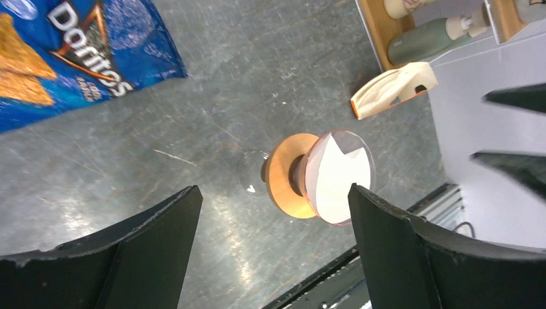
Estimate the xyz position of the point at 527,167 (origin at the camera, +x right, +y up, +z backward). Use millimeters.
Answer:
(198, -10, -218)

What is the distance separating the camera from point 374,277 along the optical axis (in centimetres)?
11.2

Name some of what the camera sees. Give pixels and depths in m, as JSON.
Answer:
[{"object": "blue chip bag", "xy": [76, 57], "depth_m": 0.360}]

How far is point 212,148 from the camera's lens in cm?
47.5

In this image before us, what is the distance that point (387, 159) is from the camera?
707mm

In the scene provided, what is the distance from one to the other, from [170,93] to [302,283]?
1.441 feet

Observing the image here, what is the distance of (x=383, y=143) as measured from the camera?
701 mm

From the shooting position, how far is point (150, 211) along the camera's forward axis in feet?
0.34

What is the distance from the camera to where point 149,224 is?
0.295 feet

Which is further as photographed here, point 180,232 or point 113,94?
point 113,94

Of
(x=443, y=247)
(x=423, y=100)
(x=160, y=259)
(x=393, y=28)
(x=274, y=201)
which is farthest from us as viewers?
(x=423, y=100)

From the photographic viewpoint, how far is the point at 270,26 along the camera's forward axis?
21.38 inches

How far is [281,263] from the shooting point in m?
0.54

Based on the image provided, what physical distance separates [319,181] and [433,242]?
0.759 feet

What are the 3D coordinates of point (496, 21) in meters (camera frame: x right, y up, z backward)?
(0.393, 0.241, -0.495)

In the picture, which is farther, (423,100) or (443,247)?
(423,100)

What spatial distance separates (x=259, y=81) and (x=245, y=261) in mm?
334

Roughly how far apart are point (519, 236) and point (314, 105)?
2.400ft
